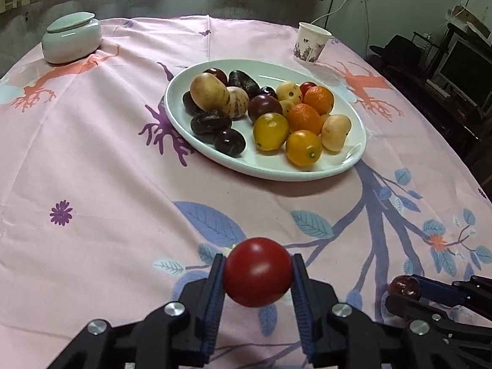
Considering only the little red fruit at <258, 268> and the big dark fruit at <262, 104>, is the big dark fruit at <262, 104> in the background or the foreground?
the background
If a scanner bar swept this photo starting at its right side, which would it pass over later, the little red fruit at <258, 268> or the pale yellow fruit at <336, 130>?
the little red fruit
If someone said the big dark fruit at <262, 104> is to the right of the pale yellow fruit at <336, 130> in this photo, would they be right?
no
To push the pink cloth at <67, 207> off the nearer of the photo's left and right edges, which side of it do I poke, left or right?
right
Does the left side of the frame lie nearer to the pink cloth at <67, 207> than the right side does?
yes
